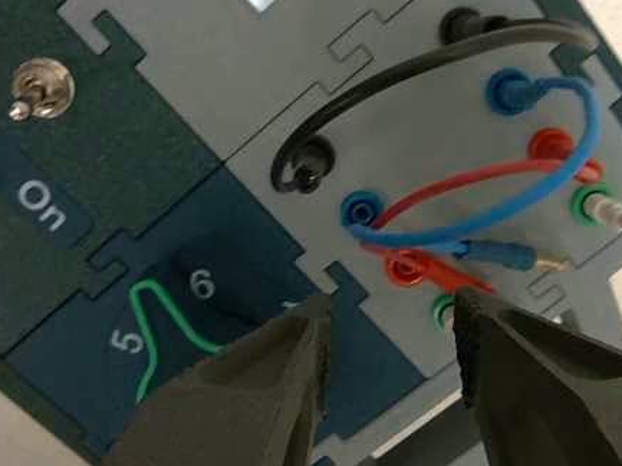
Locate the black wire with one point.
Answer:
[384, 82]

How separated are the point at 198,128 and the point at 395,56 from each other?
6.1 centimetres

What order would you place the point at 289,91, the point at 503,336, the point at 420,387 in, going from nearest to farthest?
the point at 503,336
the point at 289,91
the point at 420,387

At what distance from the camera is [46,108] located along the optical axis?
0.18m

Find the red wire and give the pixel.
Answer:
(476, 177)

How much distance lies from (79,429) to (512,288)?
0.502ft

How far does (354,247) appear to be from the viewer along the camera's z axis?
0.19 metres

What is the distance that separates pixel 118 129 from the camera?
0.597ft

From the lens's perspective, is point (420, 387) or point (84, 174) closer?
point (84, 174)

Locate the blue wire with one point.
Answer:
(566, 172)

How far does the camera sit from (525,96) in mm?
169

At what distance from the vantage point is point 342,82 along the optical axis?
0.17 metres

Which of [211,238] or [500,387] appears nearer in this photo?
[500,387]

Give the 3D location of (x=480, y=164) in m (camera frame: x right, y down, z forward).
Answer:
(0.052, -0.021, 0.182)

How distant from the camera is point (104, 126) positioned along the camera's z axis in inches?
7.16

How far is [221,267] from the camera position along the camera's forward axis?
0.20 meters

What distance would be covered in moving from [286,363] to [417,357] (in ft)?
0.38

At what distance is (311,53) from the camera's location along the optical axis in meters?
0.17

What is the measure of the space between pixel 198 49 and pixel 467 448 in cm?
16.2

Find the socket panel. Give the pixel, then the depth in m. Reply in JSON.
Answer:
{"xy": [446, 103], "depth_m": 0.176}

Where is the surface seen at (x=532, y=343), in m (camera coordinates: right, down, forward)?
(0.038, 0.019, 0.102)
